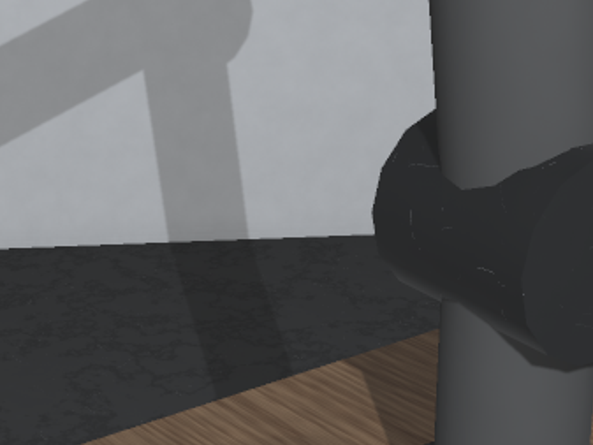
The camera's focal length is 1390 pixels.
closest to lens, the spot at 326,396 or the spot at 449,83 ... spot at 449,83
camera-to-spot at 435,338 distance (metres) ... 1.024
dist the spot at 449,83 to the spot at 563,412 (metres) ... 0.174
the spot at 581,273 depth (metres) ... 0.643
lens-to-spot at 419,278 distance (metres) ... 0.703
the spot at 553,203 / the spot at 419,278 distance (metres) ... 0.104
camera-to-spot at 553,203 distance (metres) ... 0.621
